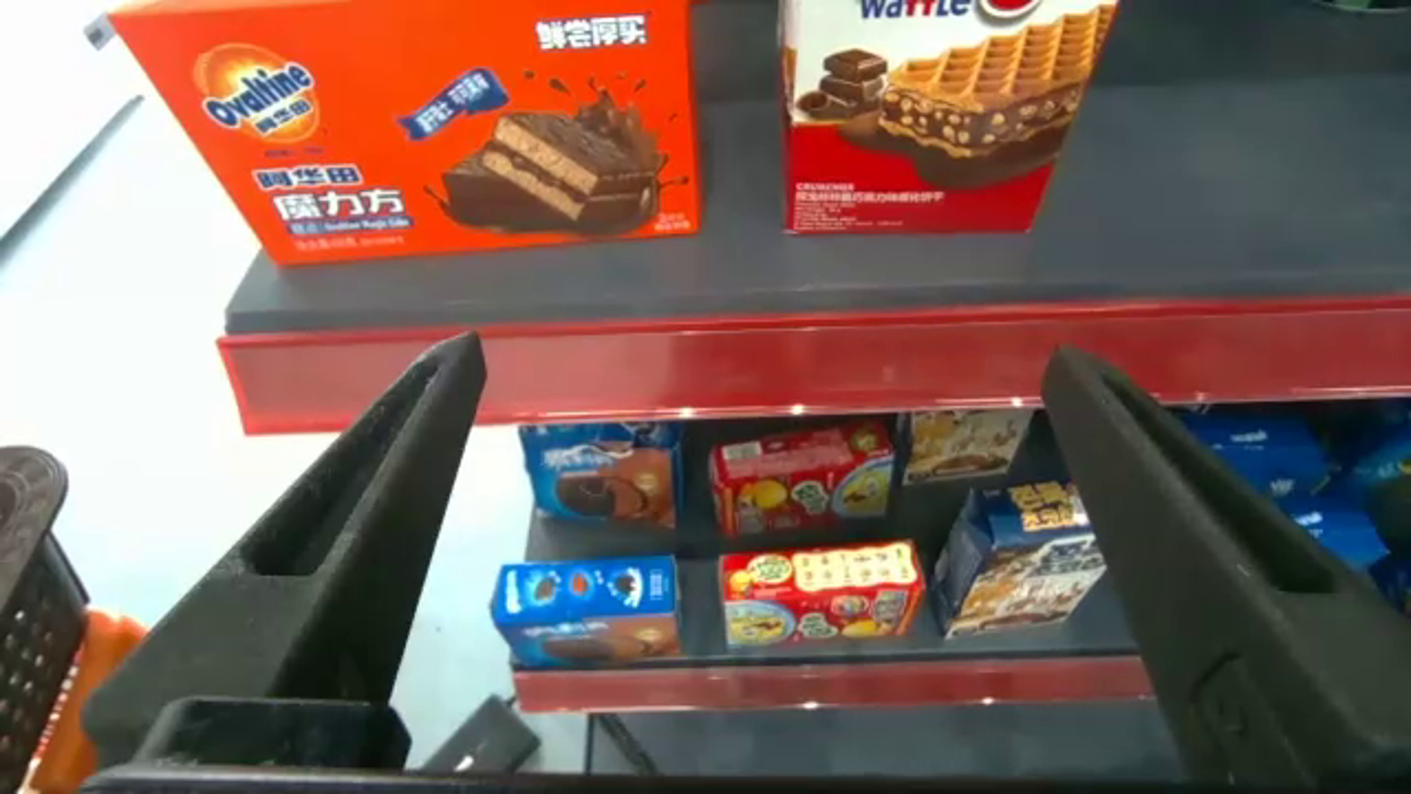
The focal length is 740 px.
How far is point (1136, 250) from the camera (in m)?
0.268
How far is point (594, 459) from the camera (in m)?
0.545
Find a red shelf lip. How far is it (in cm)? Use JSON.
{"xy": [1054, 680], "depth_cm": 53.4}
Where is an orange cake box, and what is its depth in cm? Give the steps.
Location: (428, 124)
Opposite edges: (188, 132), (693, 132)
Apparent span = 693 − 188 = 505 px
Physical span ≈ 16.0 cm
Depth = focal length × physical span ÷ apparent span = 740 × 16.0 ÷ 505 = 23.4 cm
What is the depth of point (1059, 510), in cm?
44.5
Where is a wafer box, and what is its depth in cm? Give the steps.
Location: (933, 84)
Opposite edges: (785, 116), (1074, 116)
Apparent span = 1074 − 785 = 289 px
Physical span ≈ 9.4 cm
Depth = focal length × physical span ÷ apparent span = 740 × 9.4 ÷ 289 = 24.1 cm
